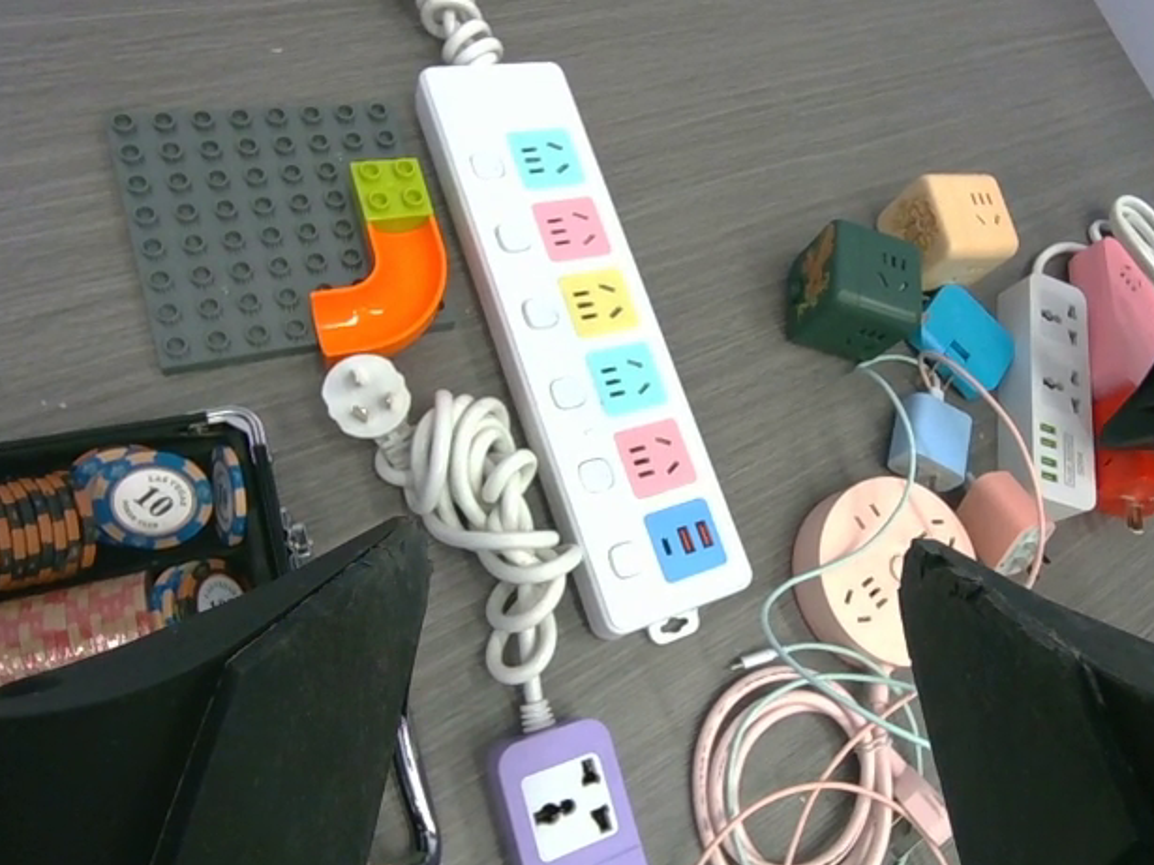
To keep the light blue plug at (939, 421) from colliding with the long white power strip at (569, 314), which sideways direction in the image should it not be moved, left or right?
Answer:
left
If sunlight bounced off a mirror at the white plug at (364, 393) and landed on the long white power strip, which way in the frame would the reflected light travel, left or right?
Answer:
right
To swap the white plug at (364, 393) and the light blue plug at (939, 421), which way should someone at the camera slide the light blue plug at (939, 421), right or left?
Answer:
left
If a lid made to fit the long white power strip were put over the white plug at (364, 393), would it be too small?
Answer:
no
Could the robot's hand more easily wrap fully around the long white power strip than around the white plug at (364, 393)?
Answer:
no
